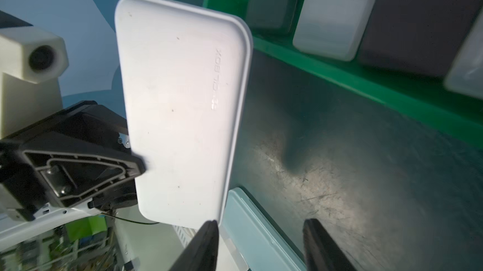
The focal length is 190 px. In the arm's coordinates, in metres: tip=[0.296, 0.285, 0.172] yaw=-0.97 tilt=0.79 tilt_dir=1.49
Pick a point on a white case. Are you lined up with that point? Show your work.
White case: at (180, 107)
Going straight down, the gripper lands at: (341, 174)
Error right in the image: about -0.070 m
Error up in the image: about 0.065 m
Image right, in the arm's axes = (cos(yaw), sin(yaw)) = (cos(-0.97), sin(-0.97)) = (0.565, -0.825)
Image up, in the arm's axes = (-sin(yaw), cos(yaw)) = (0.825, 0.565)
Move = error right * image right + error up * image up = -0.070 * (0.565, -0.825) + 0.065 * (0.825, 0.565) = (0.014, 0.094) m
Target = tip + move = (0.296, 0.285) + (0.014, 0.094) = (0.310, 0.379) m
Distance to move = sqrt(0.014^2 + 0.094^2) = 0.095 m
Lined up (within 0.02 m)? 0.095 >= 0.02, so no
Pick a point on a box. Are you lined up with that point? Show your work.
Box: at (336, 73)
Going straight down, the gripper lands at: (341, 174)
Error right in the image: about 0.013 m (measured parallel to the ground, though from here the point appears left of the landing spot)
Error up in the image: about 0.095 m
Image right, in the arm's axes = (cos(yaw), sin(yaw)) = (cos(-0.97), sin(-0.97)) = (0.565, -0.825)
Image up, in the arm's axes = (-sin(yaw), cos(yaw)) = (0.825, 0.565)
Move = error right * image right + error up * image up = 0.013 * (0.565, -0.825) + 0.095 * (0.825, 0.565) = (0.086, 0.043) m
Target = tip + move = (0.296, 0.285) + (0.086, 0.043) = (0.382, 0.328) m
Distance to move = sqrt(0.086^2 + 0.043^2) = 0.096 m
Lined up (within 0.02 m)? 0.096 >= 0.02, so no
